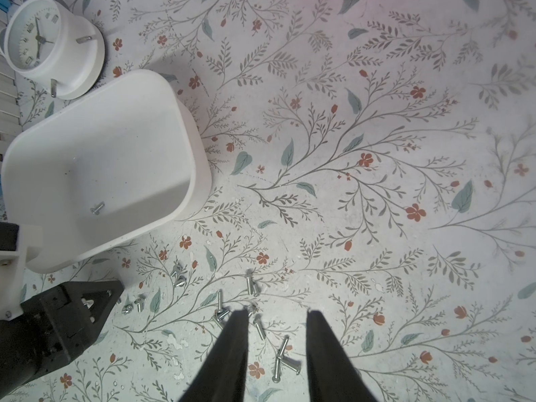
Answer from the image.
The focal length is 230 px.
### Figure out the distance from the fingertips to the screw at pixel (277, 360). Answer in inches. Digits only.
8.4

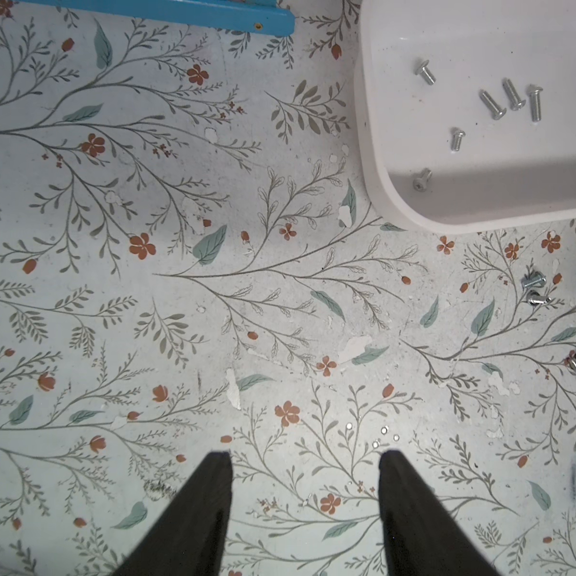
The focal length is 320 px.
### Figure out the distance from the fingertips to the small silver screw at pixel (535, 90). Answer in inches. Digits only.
12.1

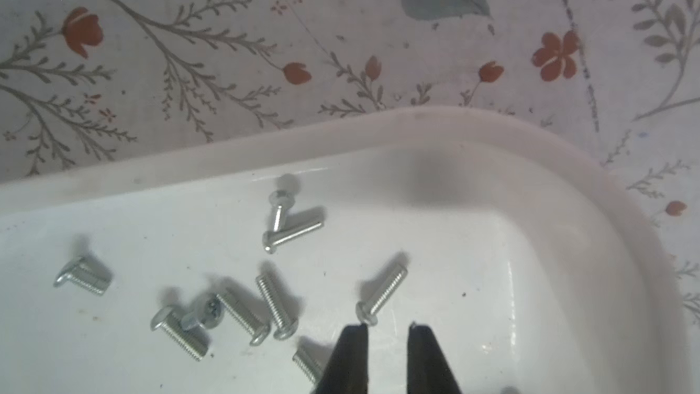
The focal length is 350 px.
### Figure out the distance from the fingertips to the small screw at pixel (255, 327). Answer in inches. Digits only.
2.7

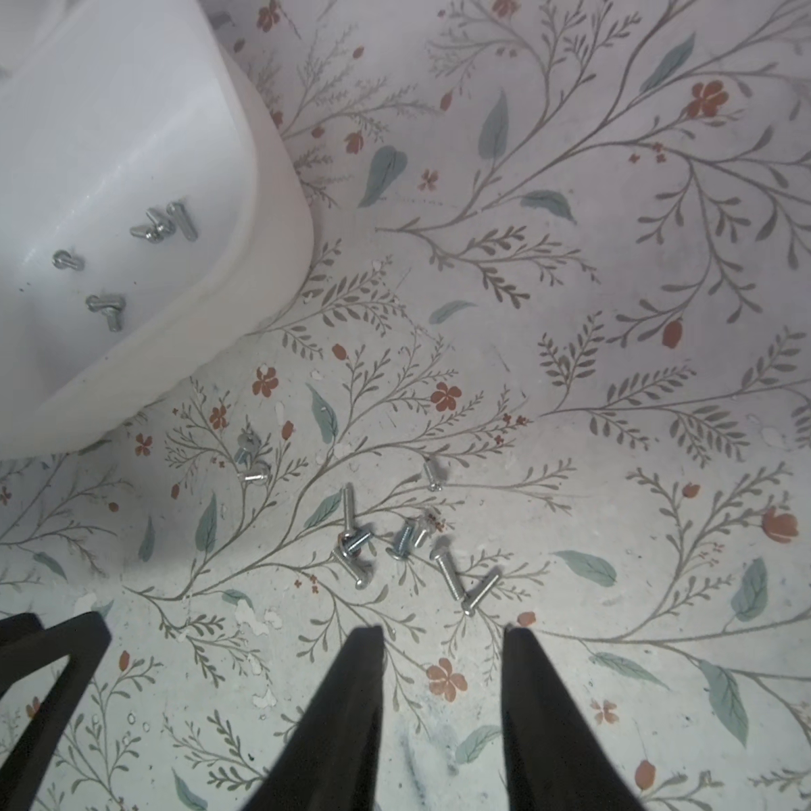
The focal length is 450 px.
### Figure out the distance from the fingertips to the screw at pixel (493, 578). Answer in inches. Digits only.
4.5

